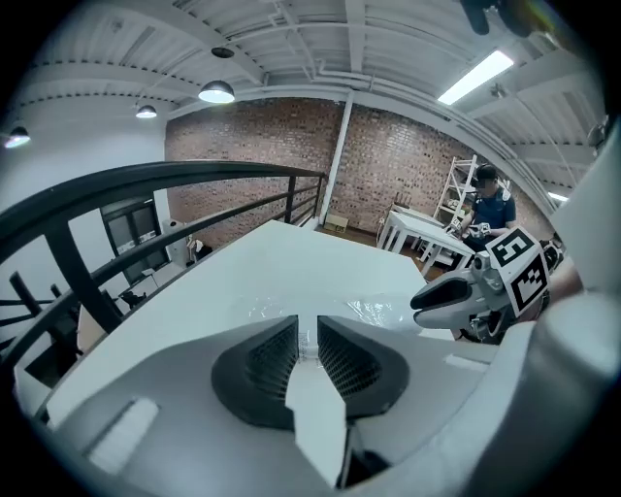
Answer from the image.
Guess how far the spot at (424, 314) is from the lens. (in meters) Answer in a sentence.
The distance from the camera to the spot at (424, 314) is 0.156 m.
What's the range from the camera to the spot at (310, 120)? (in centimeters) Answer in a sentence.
The camera sees the spot at (310, 120) at a depth of 225.2 cm.
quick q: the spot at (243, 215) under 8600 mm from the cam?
yes
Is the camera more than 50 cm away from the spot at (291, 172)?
yes
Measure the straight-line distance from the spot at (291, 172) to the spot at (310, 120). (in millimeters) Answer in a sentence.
As the crow flies, the spot at (291, 172) to the spot at (310, 120) is 2079 mm.
